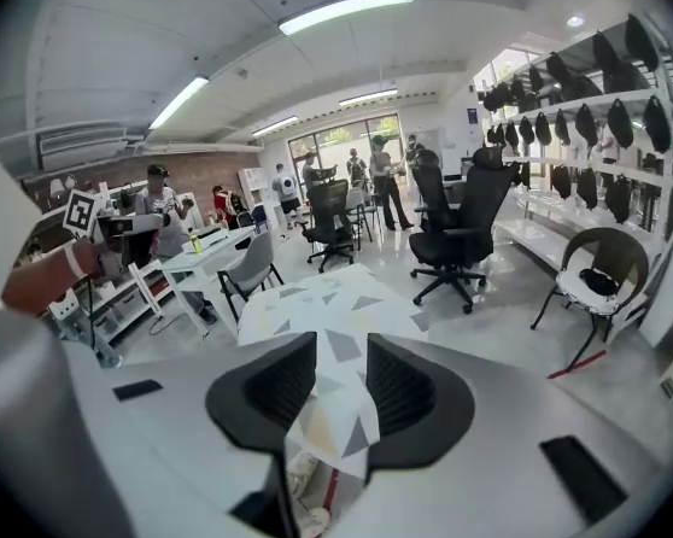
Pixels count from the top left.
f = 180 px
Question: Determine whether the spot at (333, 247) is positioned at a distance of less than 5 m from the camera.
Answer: Yep.

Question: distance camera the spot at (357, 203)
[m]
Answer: 2.36

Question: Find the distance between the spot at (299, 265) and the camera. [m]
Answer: 2.51

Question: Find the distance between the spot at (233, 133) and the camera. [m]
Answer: 3.19

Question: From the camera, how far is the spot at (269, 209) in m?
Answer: 4.89

